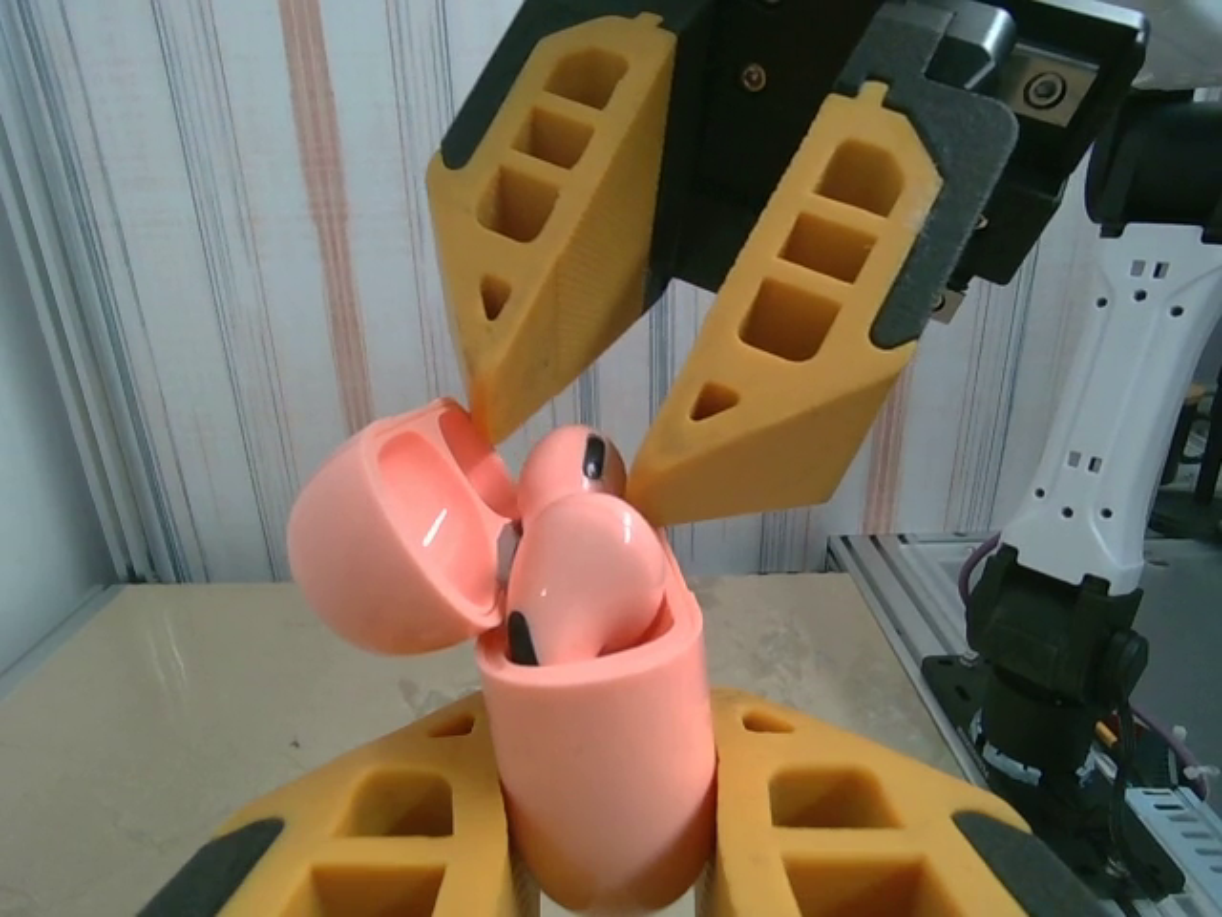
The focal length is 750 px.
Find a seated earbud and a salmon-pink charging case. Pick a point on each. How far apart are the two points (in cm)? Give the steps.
Seated earbud: pixel (587, 577), depth ≈ 6.7 cm
Salmon-pink charging case: pixel (396, 526), depth ≈ 6.6 cm
Difference across the image ≈ 1.8 cm
Depth difference = 6.7 - 6.6 = 0.1 cm
Total distance = √(difference across the image² + depth difference²) = √(1.8² + 0.1²) = 1.8 cm
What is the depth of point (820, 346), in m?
0.09
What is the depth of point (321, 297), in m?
0.70
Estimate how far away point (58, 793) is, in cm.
48.4
